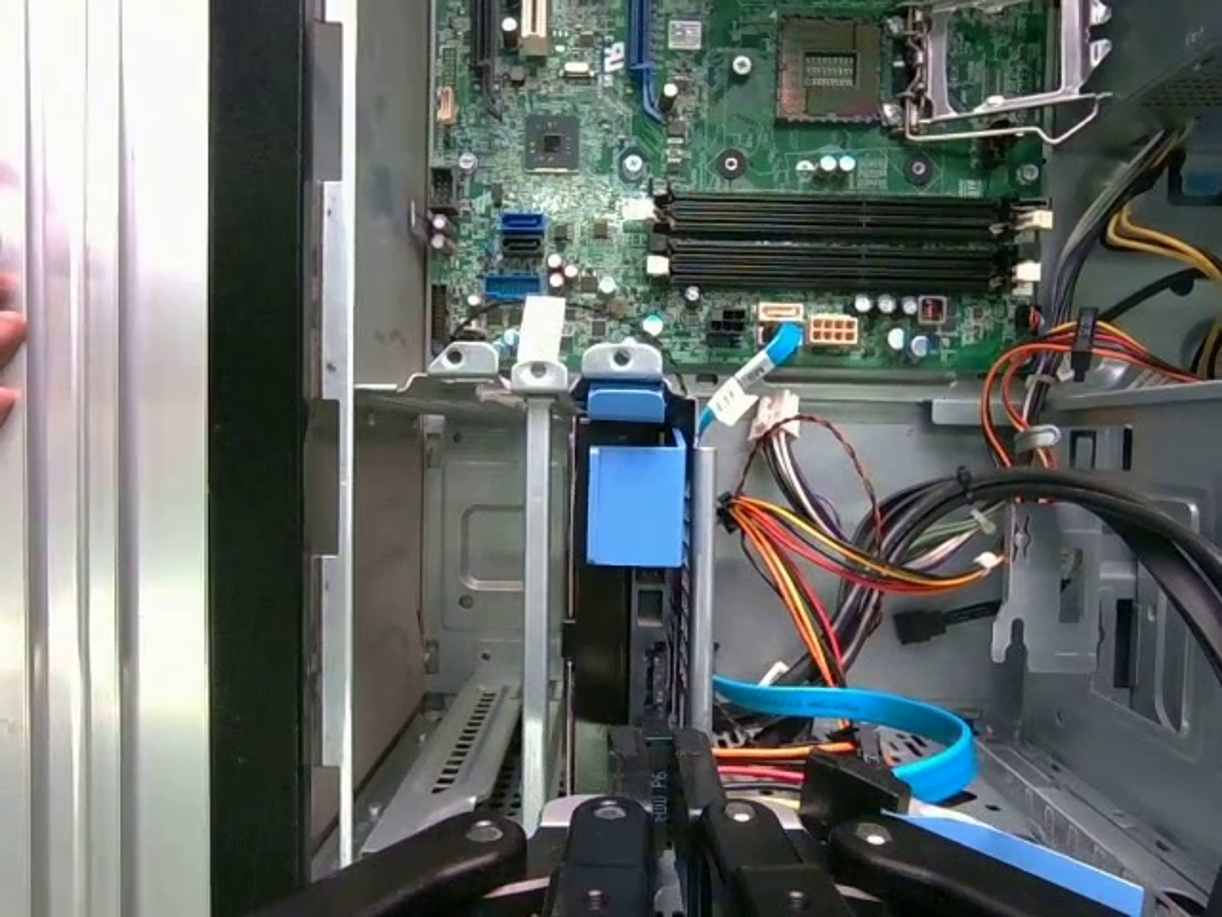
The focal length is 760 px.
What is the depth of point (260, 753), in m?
0.151
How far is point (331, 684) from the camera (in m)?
0.156
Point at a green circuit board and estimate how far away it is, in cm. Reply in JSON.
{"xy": [537, 134], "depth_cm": 29.9}
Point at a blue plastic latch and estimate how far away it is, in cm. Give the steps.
Pixel: (638, 482)
Edge pixels: (634, 566), (638, 448)
Apparent size = √((638 − 634)² + (566 − 448)²) = 118 px
True size ≈ 2.6 cm
Depth = focal length × true size / apparent size = 760 × 2.6 / 118 = 16.7 cm
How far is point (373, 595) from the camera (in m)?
0.244
